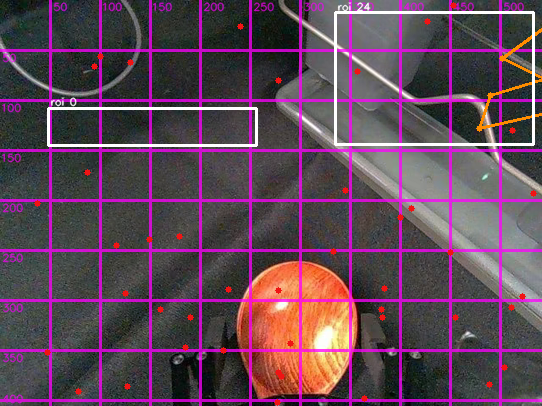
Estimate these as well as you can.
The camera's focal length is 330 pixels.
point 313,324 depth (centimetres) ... 17.1
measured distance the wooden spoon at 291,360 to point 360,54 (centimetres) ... 16.3
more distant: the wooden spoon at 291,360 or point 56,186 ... point 56,186
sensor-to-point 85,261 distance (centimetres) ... 20.1
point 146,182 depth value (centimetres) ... 22.4
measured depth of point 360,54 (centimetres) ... 17.7
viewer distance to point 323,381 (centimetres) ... 16.2
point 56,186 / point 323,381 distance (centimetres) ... 20.6
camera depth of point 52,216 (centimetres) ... 21.3
